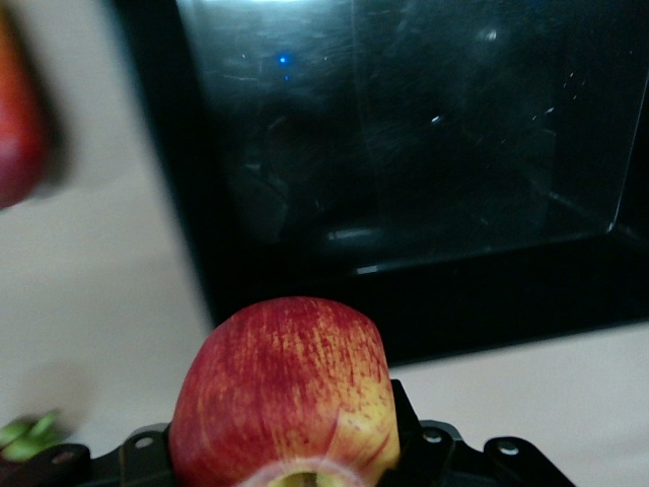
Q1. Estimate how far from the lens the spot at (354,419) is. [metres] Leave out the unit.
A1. 0.096

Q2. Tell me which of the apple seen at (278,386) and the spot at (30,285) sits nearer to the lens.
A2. apple seen at (278,386)

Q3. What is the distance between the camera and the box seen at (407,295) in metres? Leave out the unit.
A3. 0.301

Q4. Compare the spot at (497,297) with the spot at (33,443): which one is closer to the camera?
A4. spot at (497,297)

